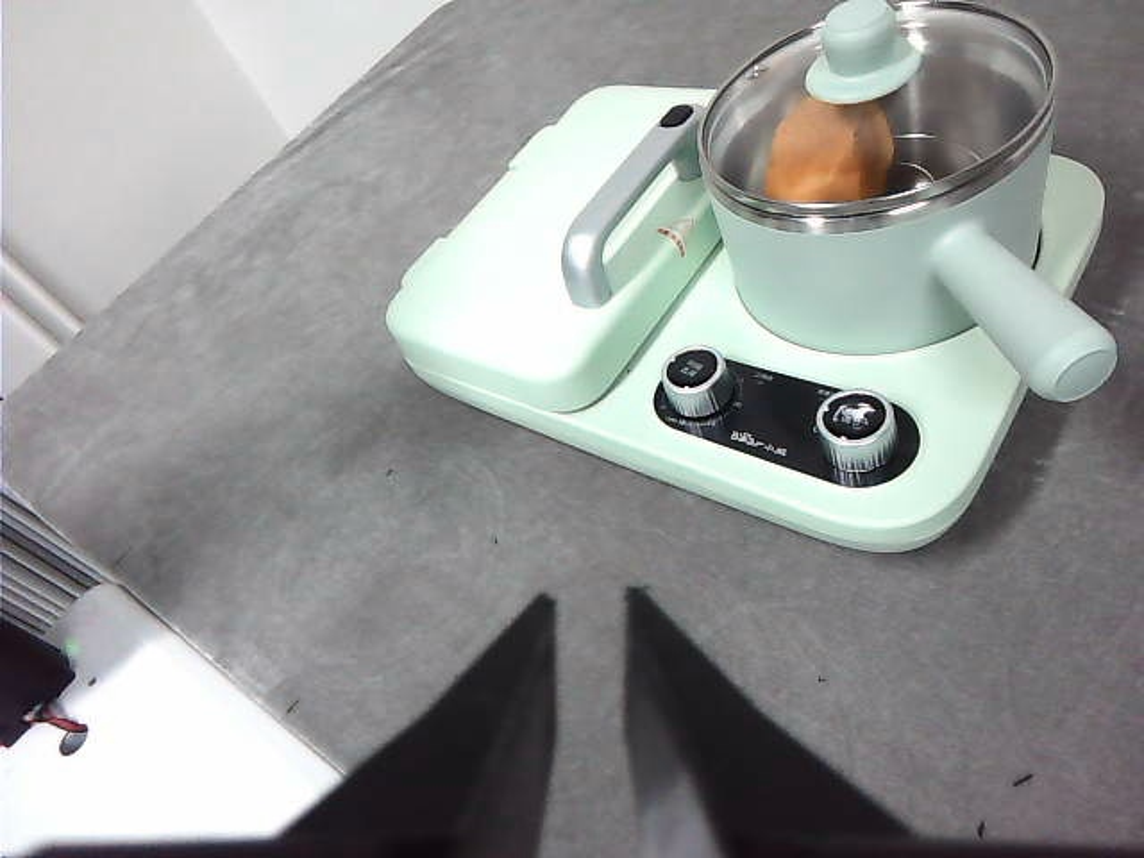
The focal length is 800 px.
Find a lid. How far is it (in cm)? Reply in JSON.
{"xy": [967, 115], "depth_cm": 38.0}
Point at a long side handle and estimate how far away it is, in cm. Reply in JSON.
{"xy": [672, 142], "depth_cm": 44.8}
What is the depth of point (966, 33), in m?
0.379
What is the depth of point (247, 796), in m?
0.428
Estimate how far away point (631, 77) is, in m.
0.759
